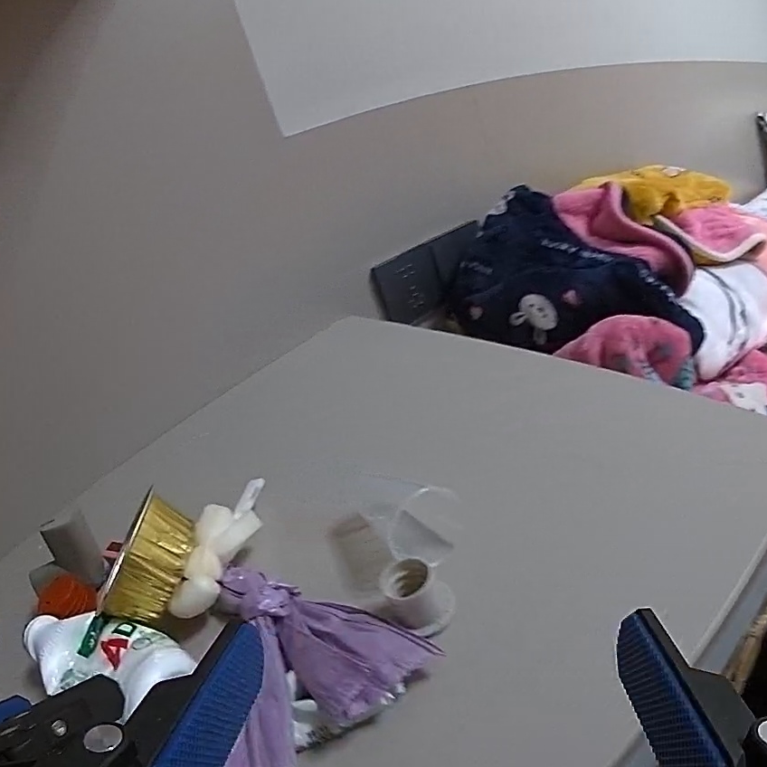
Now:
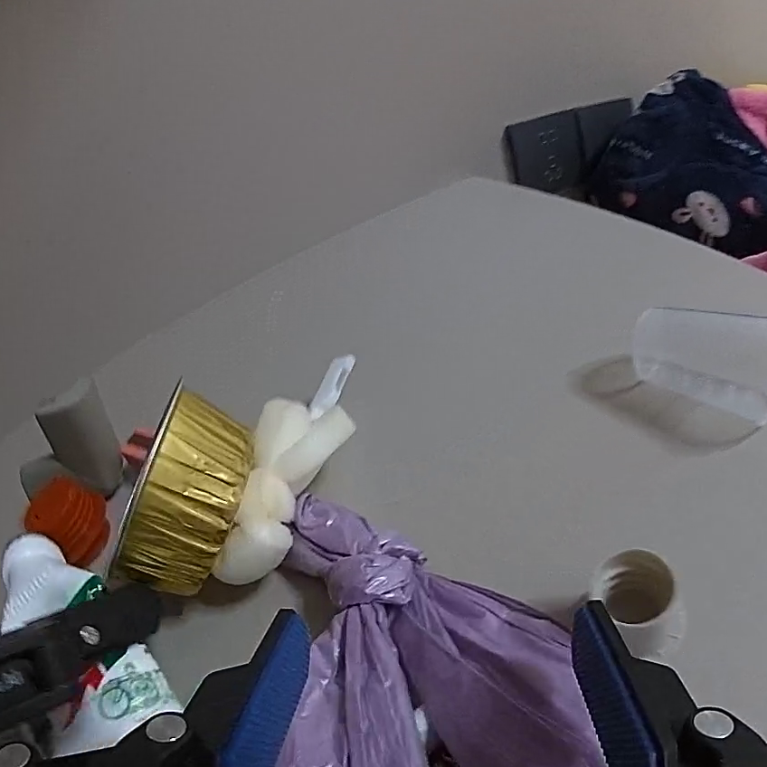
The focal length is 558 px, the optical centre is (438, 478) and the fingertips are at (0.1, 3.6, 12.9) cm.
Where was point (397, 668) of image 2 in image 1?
[276, 647]
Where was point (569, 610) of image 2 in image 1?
[380, 605]
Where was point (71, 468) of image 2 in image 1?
[68, 569]
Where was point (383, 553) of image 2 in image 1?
[270, 588]
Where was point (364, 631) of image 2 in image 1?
[257, 631]
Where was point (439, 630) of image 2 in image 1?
[303, 628]
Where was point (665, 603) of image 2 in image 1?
[421, 584]
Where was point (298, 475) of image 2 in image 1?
[225, 551]
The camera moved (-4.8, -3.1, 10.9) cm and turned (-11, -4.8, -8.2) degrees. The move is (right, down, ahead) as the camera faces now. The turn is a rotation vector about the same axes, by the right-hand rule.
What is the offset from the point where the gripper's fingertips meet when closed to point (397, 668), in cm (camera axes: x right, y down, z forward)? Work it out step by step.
Same point in image 1: (276, 647)
Lens distortion: small
With the camera's turn undone = (276, 647) rotated by (11, 4.8, 8.2) degrees = (317, 513)
Disparity in y = 513 - 668 = -155 px
Pixels from centre = 513 - 478 = 35 px
Depth = (focal length × move down - pixels from centre × move ahead) / disparity = (558 × (-3.1) - 35 × 10.9) / (-155) = (-1729.8 - 381.5) / (-155) = -2111.3 / (-155) = 13.6 cm
Right of the camera ≈ -1.1 cm
Down from the camera ≈ 4.8 cm
From the fingertips = (right, down, depth) - fingertips = (-1.1, 4.8, 13.6) - (0.1, 3.6, 12.9) = (-1.2, 1.2, 0.7) cm
Between the fingers? maybe
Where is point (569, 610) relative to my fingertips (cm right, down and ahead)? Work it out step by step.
Same point in image 1: (380, 605)
Lens distortion: small
With the camera's turn undone = (380, 605) rotated by (11, 4.8, 8.2) degrees = (418, 490)
Disparity in x = 418 - 569 = -151 px
Pixels from centre = 418 - 438 = -20 px
Depth = (focal length × move right - pixels from centre × move ahead) / disparity = (558 × (-4.8) - (-20) × 10.9) / (-151) = (-2678.4 - (-218)) / (-151) = -2460.4 / (-151) = 16.3 cm
Right of the camera ≈ 4.0 cm
Down from the camera ≈ 4.0 cm
From the fingertips = (right, down, depth) - fingertips = (4.0, 4.0, 16.3) - (0.1, 3.6, 12.9) = (3.9, 0.4, 3.4) cm
Between the fingers? no
